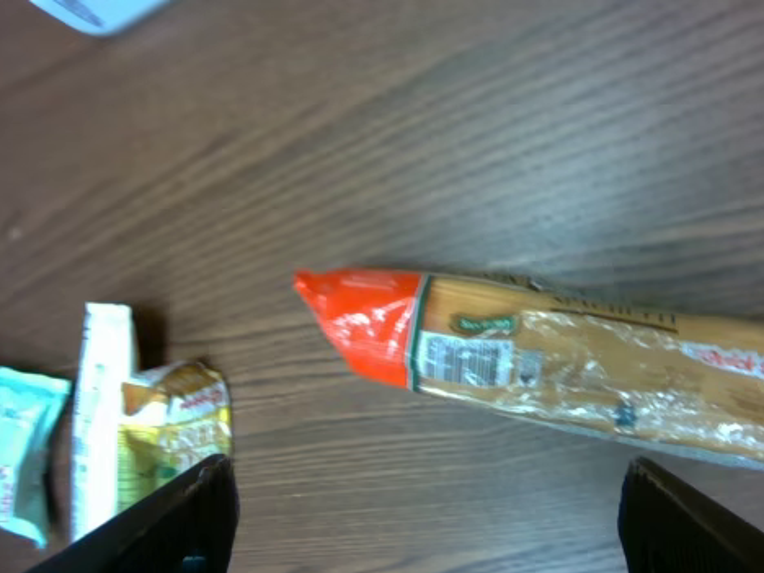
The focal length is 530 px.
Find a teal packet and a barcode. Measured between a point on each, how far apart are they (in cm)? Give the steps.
Teal packet: pixel (12, 400), depth ≈ 36.5 cm
Barcode: pixel (469, 361), depth ≈ 24.8 cm
Gap across the image ≈ 31.1 cm
Depth gap = 36.5 - 24.8 = 11.7 cm
Straight-line distance = sqrt(gap across the image^2 + depth gap^2) = sqrt(31.1^2 + 11.7^2) = 33.2 cm
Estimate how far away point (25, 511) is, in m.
0.372
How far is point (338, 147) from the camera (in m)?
0.318
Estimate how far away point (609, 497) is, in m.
0.287
